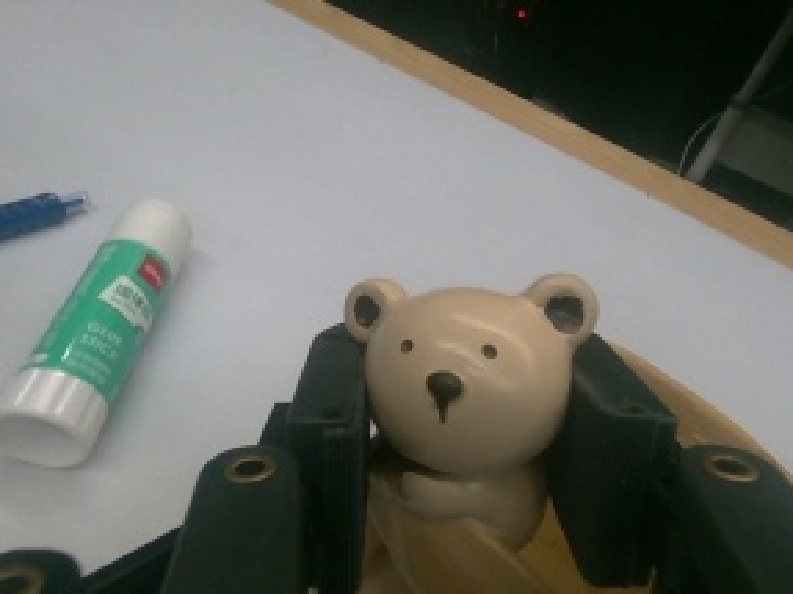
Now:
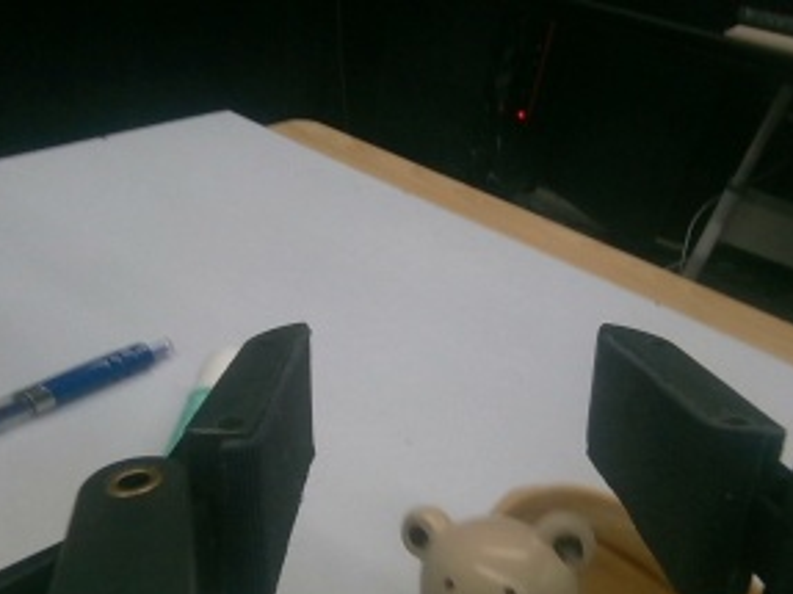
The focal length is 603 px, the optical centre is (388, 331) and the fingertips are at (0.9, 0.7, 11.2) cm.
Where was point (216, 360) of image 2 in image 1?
[133, 213]
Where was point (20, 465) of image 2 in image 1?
out of view
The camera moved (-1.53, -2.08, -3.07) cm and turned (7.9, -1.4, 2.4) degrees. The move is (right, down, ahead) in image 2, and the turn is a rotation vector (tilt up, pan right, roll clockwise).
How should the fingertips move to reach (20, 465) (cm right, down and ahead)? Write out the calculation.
Same point in image 1: out of view, so can't triangulate
Depth by eye ≈ 21.8 cm
Right of the camera = (x − centre x) × depth / focal length = (20 − 388) × 21.8 / 603 = -13.3 cm
Down from the camera = (y − centre y) × depth / focal length = (465 − 331) × 21.8 / 603 = 4.8 cm
Offset = (right, down, depth) − fingertips = (-13.3, 4.8, 21.8) − (0.9, 0.7, 11.2) = (-14.2, 4.1, 10.6) cm
Would closing now pinch that exact spot? no
